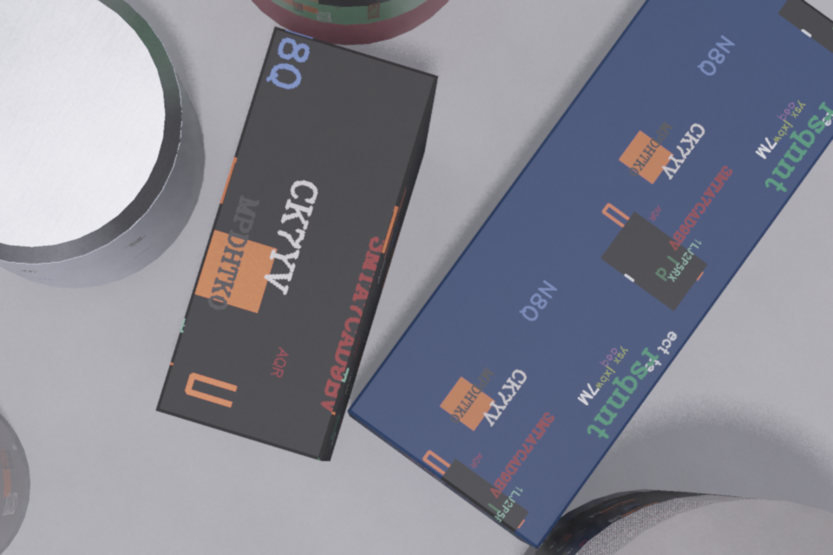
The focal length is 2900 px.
Tell me the distance between the camera and pixel (760, 126).
74.6 centimetres
Which is the far one, pixel (801, 306) or the box located at (300, 245)?
pixel (801, 306)
How far from pixel (134, 481) is the box located at (300, 245)?
18.2 centimetres
What's the depth of pixel (134, 481) in this frame?
82.7 centimetres
How far off is pixel (373, 354) from whoever took this picture?
83.0 centimetres
I'm wondering how far pixel (678, 460) is from pixel (646, 164).
11.9 centimetres
Range to pixel (180, 388)?
66.3 centimetres
Report the depth value at pixel (678, 460).
83.0 centimetres
